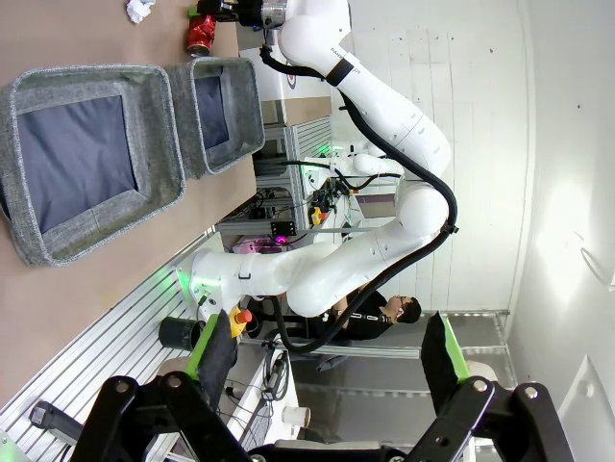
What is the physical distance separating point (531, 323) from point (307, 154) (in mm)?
2391

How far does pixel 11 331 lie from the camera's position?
1.064 ft

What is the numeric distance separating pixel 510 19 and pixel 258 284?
2.950 m

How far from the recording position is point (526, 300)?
8.734 ft

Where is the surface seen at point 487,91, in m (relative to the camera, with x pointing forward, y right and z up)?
(2.394, 1.521, 1.193)

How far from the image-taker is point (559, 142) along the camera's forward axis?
6.739 feet

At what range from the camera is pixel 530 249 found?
8.585 feet

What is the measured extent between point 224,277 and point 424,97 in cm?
241.9

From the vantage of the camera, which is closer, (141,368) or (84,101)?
(84,101)

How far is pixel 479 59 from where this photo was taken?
2.309 metres

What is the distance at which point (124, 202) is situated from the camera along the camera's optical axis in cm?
54.0

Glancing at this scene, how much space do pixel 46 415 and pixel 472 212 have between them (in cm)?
310.3

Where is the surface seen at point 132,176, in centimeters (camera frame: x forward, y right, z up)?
(55.0, -29.3, 10.7)

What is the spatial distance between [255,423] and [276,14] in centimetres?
105.7

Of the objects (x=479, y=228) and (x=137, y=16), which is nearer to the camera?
(x=137, y=16)

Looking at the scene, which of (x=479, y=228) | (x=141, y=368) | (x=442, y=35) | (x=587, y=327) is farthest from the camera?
(x=479, y=228)

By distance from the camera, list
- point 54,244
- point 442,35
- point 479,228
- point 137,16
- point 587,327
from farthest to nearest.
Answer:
point 479,228, point 442,35, point 587,327, point 137,16, point 54,244

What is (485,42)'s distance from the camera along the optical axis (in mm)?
2243

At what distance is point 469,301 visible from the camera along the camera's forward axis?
3101 mm

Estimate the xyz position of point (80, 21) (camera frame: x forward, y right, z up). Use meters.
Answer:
(0.389, -0.345, 0.337)

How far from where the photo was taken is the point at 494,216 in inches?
108.56

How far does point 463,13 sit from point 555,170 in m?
1.448

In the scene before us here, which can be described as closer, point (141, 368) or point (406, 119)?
point (406, 119)
